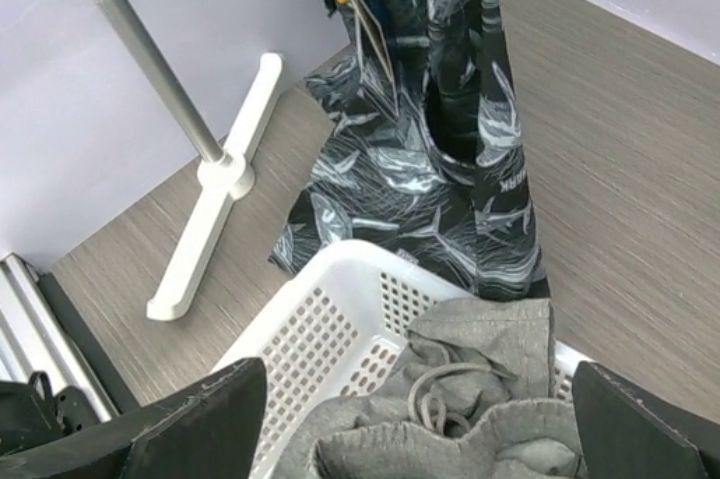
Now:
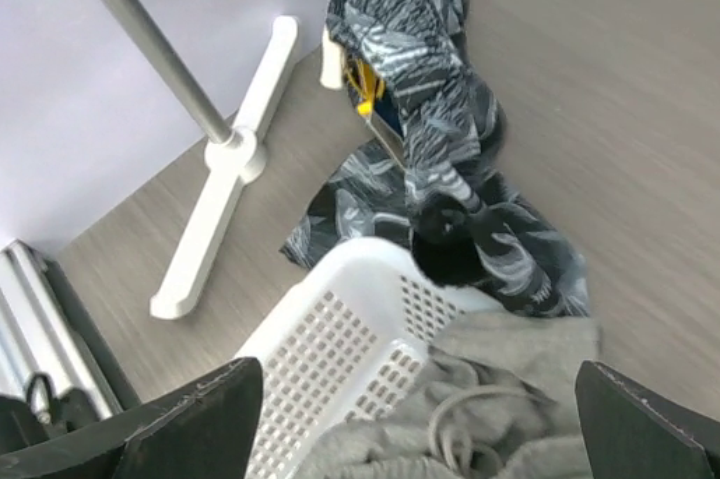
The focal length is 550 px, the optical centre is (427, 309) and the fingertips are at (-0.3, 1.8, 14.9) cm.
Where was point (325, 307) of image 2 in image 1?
[314, 302]
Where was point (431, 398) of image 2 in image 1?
[408, 377]
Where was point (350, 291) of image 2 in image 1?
[335, 288]
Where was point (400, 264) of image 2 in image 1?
[380, 262]
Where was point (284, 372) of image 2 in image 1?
[277, 359]
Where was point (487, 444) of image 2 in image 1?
[458, 413]
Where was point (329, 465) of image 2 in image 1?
[321, 431]
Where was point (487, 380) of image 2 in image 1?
[457, 359]
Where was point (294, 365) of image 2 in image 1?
[286, 353]
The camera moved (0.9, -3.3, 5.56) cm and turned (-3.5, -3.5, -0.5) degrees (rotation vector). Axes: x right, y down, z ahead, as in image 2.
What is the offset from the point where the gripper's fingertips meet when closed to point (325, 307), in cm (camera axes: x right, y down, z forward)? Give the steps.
In image 1: (314, 302)
Lens distortion: small
Without the rotation = (314, 302) rotated by (3.5, 3.5, 0.5) degrees = (349, 268)
Shift in y = 268 − 307 = -39 px
Pixels from centre = 268 − 309 = -41 px
Depth = (focal length × move down − pixels from centre × move ahead) ÷ shift = (550 × (-3.3) − (-41) × 5.56) ÷ (-39) = (-1815 − (-227.96)) ÷ (-39) = -1587.04 ÷ (-39) = 40.7 cm
Right of the camera = (x − centre x) × depth ÷ focal length = (325 − 427) × 40.7 ÷ 550 = -7.5 cm
Down from the camera = (y − centre y) × depth ÷ focal length = (307 − 309) × 40.7 ÷ 550 = -0.1 cm
From the fingertips = (right, down, depth) − fingertips = (-7.5, -0.1, 40.7) − (-0.3, 1.8, 14.9) = (-7.2, -1.9, 25.8) cm
Would closing now pinch that exact spot? no
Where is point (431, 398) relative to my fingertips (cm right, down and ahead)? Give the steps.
In image 1: (408, 377)
Lens distortion: small
Without the rotation = (408, 377) rotated by (3.5, 3.5, 0.5) degrees = (441, 343)
Shift in y = 343 − 398 = -55 px
Pixels from centre = 343 − 309 = 34 px
Depth = (focal length × move down − pixels from centre × move ahead) ÷ shift = (550 × (-3.3) − 34 × 5.56) ÷ (-55) = (-1815 − 189.04) ÷ (-55) = -2004.04 ÷ (-55) = 36.4 cm
Right of the camera = (x − centre x) × depth ÷ focal length = (431 − 427) × 36.4 ÷ 550 = 0.3 cm
Down from the camera = (y − centre y) × depth ÷ focal length = (398 − 309) × 36.4 ÷ 550 = 5.9 cm
From the fingertips = (right, down, depth) − fingertips = (0.3, 5.9, 36.4) − (-0.3, 1.8, 14.9) = (0.6, 4.1, 21.5) cm
Would closing now pinch that exact spot? no
